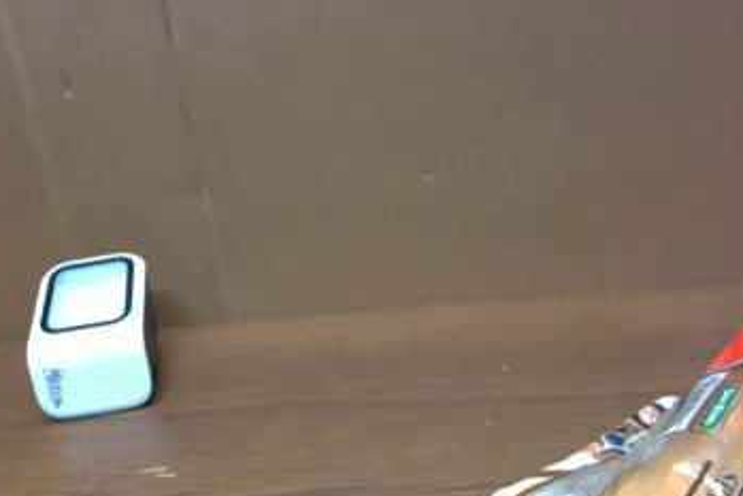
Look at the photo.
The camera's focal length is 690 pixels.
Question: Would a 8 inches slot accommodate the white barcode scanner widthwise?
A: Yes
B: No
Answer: A

